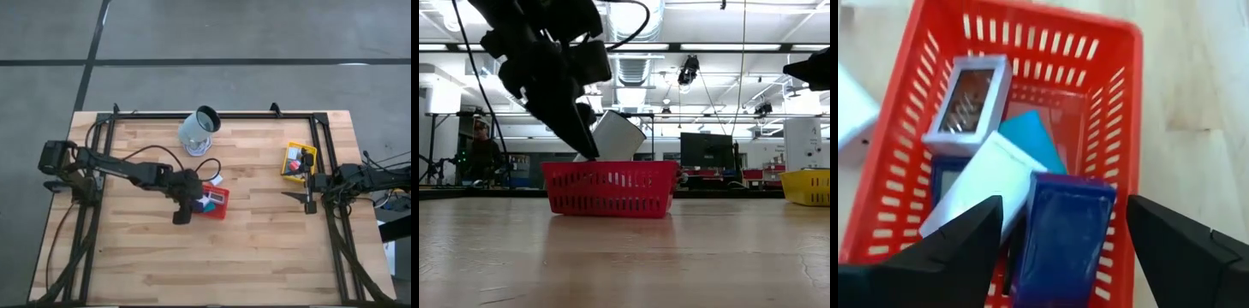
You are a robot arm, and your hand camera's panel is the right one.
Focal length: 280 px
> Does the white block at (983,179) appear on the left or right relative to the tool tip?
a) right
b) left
b)
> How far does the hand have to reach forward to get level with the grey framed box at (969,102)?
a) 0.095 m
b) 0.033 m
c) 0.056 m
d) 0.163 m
c)
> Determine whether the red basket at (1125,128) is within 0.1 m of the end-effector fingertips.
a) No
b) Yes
b)
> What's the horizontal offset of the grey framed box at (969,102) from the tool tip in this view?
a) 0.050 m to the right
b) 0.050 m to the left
b)
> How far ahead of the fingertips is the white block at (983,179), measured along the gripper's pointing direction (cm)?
1.9 cm
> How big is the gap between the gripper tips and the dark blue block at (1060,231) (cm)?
1.1 cm
